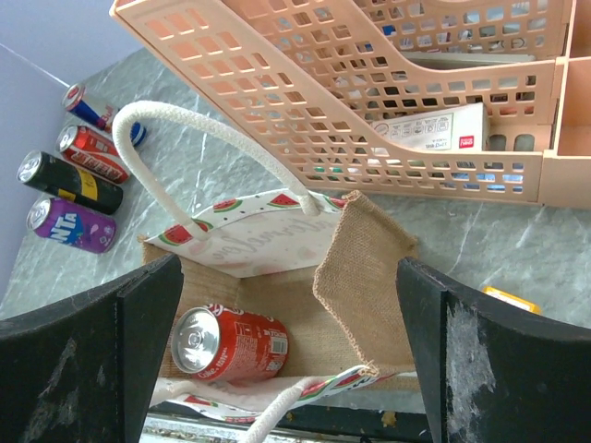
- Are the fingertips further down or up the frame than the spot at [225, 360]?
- In the frame, the fingertips appear further up.
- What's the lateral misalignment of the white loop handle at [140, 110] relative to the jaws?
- My estimate is 3.6 inches to the left.
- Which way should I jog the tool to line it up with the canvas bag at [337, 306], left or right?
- Right, judging by the image.
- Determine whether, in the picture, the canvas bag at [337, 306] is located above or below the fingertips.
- The canvas bag at [337, 306] appears below the fingertips in the picture.
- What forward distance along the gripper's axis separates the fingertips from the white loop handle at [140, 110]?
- The white loop handle at [140, 110]: 3.9 inches.
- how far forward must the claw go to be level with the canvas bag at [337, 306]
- 0.8 inches along the approach axis.
